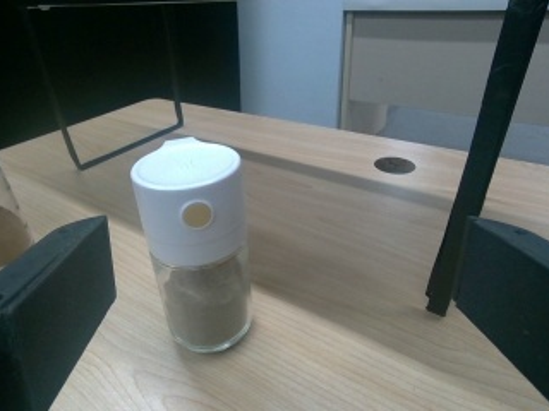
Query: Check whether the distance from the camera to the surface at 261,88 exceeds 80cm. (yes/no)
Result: yes
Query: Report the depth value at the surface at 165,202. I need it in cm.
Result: The surface at 165,202 sits about 22cm away.
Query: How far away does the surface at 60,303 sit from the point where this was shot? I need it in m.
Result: Approximately 0.07m.
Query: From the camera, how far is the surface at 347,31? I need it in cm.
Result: It's roughly 167cm from the lens.
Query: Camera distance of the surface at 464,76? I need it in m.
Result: Somewhere near 1.57m.
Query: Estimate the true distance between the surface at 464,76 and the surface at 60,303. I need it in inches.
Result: I get 71in.
